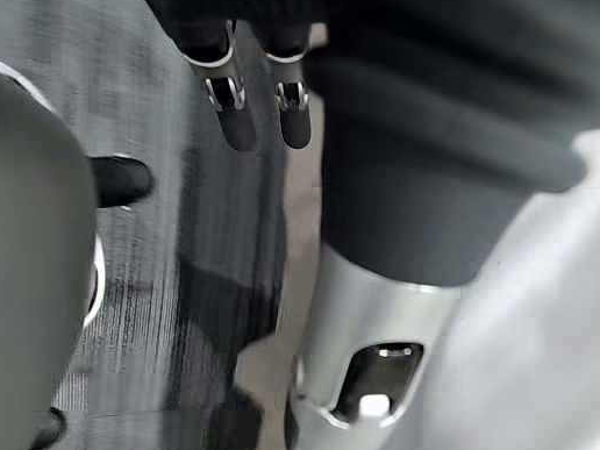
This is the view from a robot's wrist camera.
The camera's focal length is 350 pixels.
### Which is the more faraway one, the point at (x=452, y=38) or the point at (x=108, y=123)?
The point at (x=108, y=123)

### Report the depth value at the point at (x=366, y=288). Roughly is fine.
64 mm

### Compute the norm of the vector from the point at (x=322, y=449) to the point at (x=452, y=38). Roughly is fine.
90 mm

### What's the camera depth reading for the point at (x=207, y=25)? Roughly is fine.
111 mm

